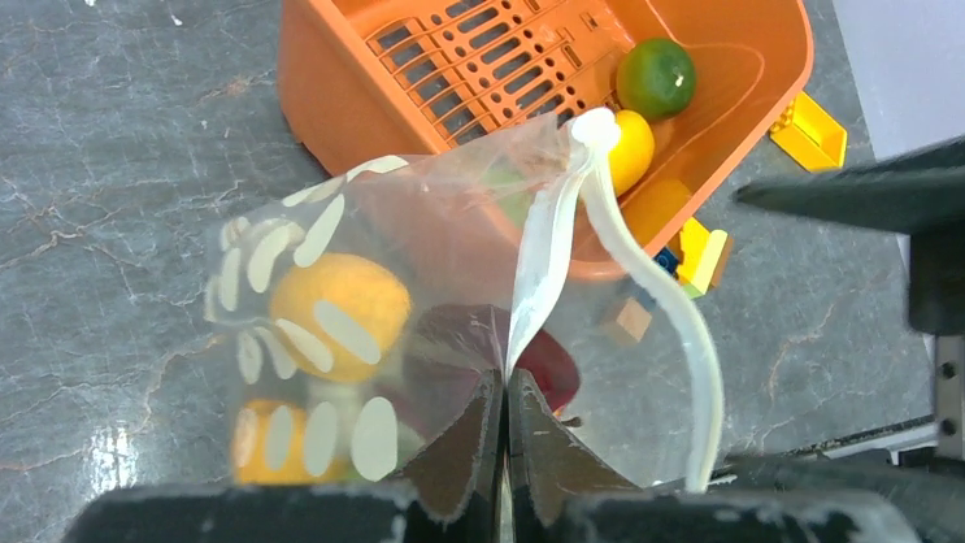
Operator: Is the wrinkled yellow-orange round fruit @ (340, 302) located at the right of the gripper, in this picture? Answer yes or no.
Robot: no
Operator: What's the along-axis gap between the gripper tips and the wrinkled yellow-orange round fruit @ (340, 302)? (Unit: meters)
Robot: about 0.046 meters
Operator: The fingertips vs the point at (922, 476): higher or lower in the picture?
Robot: higher
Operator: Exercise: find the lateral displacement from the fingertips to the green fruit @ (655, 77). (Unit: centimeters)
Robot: right by 13.1 centimeters
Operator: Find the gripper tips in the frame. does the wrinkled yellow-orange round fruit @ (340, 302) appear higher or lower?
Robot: higher
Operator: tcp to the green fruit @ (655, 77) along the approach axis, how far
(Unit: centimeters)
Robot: about 39.6 centimeters
